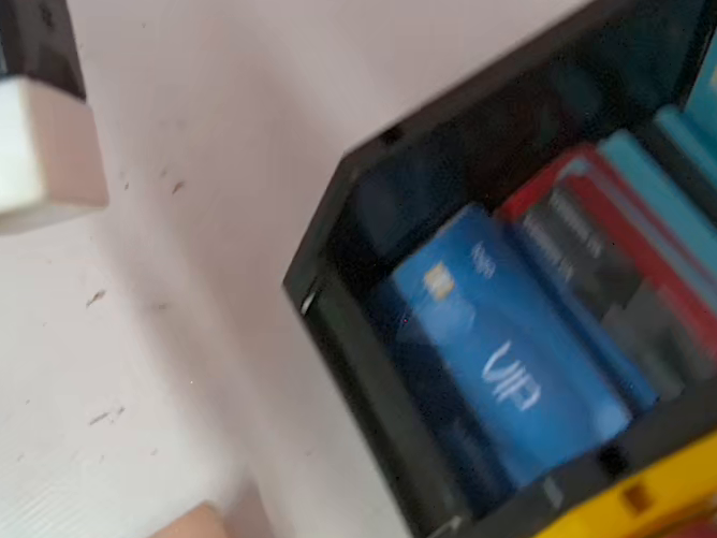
Estimate how far from the lens the spot at pixel (175, 484) is. 0.289 m
camera-to-spot at pixel (209, 173) minus camera-to-spot at pixel (368, 335)? 0.095 m
Relative to the spot at pixel (84, 366), how far back does the spot at pixel (276, 47) sit? 0.050 m
